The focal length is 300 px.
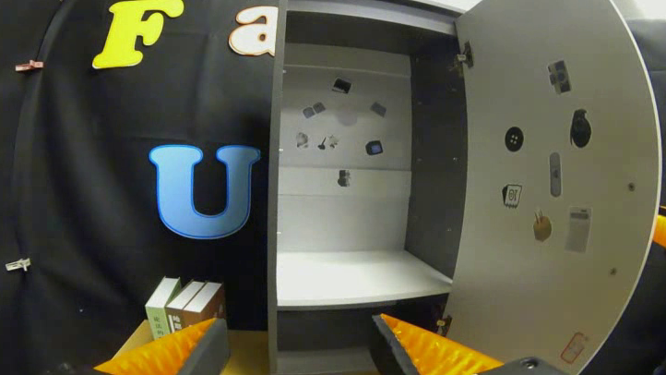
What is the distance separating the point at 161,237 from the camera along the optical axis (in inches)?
29.83

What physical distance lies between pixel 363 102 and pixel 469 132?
1.130 feet

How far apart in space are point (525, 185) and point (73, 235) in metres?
1.095

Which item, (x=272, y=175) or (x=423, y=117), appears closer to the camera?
(x=272, y=175)

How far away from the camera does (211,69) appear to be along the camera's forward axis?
30.84 inches

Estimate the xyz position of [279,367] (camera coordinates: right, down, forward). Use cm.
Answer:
(-9.3, 40.2, 47.4)

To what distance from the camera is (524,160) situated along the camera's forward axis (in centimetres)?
38.1

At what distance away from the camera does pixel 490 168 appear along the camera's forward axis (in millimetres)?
463

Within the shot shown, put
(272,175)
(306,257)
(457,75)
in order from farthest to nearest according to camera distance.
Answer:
1. (306,257)
2. (457,75)
3. (272,175)

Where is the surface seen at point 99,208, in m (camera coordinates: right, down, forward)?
(-0.676, 0.073, 0.661)

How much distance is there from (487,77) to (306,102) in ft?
1.519

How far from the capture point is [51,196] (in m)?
0.560

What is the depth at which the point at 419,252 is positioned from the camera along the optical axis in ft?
2.377

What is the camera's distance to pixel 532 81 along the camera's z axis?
34.6 cm

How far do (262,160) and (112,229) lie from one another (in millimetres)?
524

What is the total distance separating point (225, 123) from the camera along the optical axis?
812 millimetres

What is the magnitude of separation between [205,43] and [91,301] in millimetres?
1030

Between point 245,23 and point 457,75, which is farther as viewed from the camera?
point 245,23

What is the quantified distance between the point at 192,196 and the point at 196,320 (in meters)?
0.436

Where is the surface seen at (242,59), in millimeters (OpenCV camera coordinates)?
(-275, -459, 815)

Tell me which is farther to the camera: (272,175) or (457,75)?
(457,75)

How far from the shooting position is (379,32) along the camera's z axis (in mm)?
572

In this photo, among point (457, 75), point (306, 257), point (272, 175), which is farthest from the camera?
point (306, 257)
